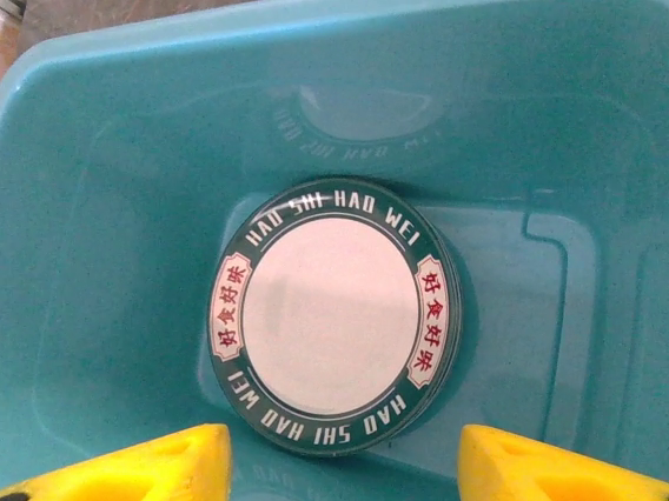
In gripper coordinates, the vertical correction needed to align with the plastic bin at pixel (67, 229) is 25 millimeters down.
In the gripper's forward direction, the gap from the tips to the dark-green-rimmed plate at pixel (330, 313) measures 203 millimeters.
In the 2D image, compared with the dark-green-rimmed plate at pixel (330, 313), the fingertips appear lower.
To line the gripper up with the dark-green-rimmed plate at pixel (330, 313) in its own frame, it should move 10 millimeters to the left and 90 millimeters down.
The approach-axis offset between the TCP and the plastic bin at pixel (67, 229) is 194 millimeters.
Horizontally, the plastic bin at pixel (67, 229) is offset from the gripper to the left.
